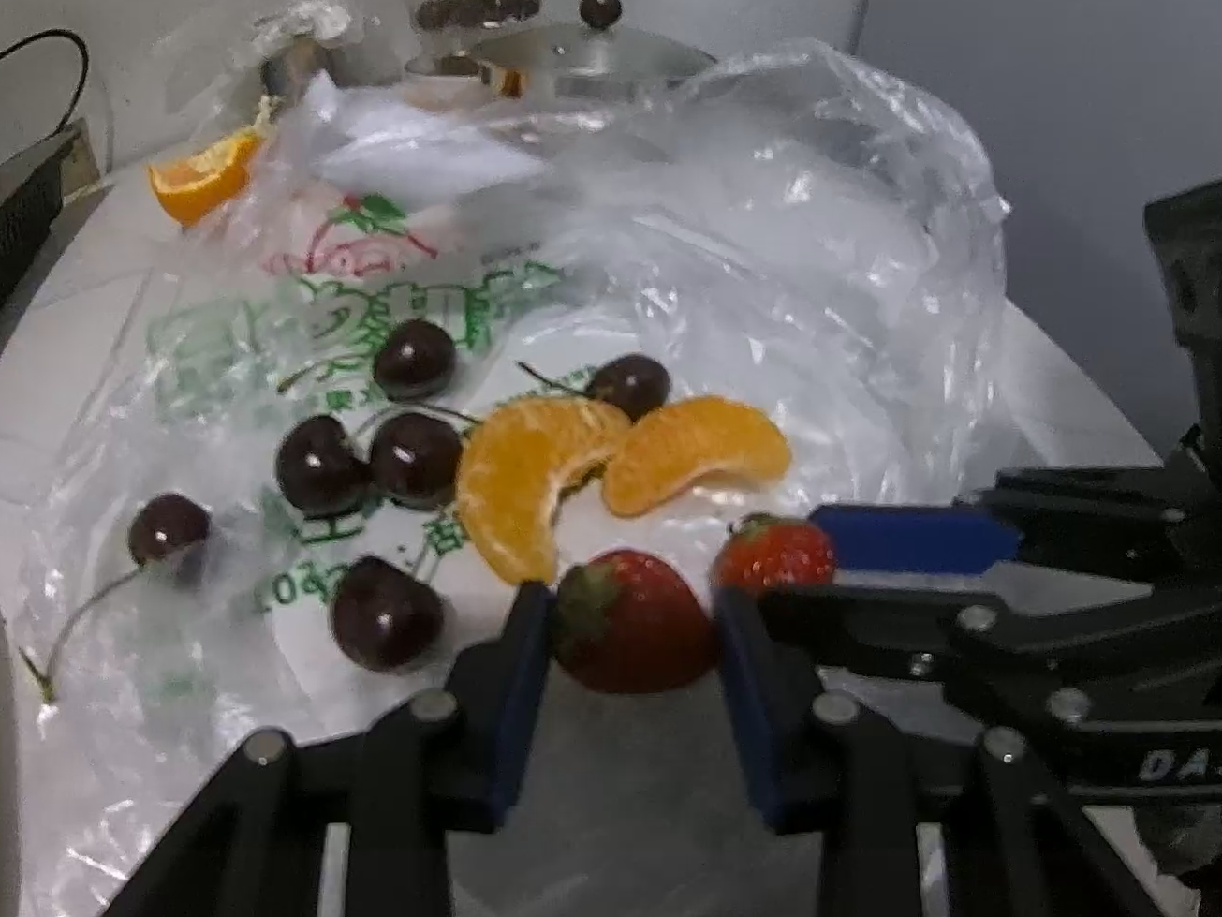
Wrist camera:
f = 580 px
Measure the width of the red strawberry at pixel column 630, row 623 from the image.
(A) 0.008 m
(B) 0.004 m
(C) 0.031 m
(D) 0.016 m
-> (C)
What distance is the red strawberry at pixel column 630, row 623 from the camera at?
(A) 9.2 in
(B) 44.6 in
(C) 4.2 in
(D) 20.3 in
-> (C)
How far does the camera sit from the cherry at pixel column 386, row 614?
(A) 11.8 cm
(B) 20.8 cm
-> (A)
